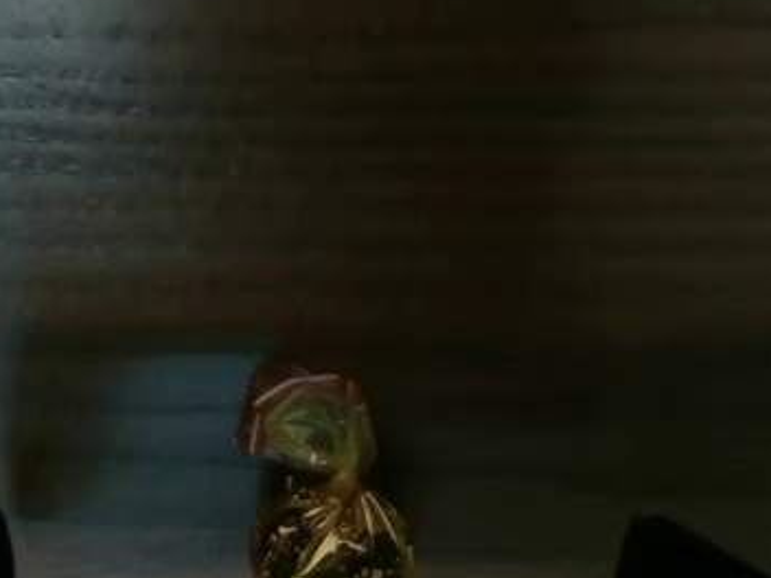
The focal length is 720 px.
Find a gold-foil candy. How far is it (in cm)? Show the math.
Pixel: (327, 555)
Endpoints: (256, 529), (402, 516)
Size in the image = sqrt((402 - 256)^2 + (529 - 516)^2) = 147 px
Real size ≈ 2.0 cm
Distance = focal length * real size / size in the image = 720 * 2.0 / 147 = 9.8 cm
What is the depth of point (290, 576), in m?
0.095
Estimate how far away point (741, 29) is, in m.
0.079
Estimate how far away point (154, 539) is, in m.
0.107
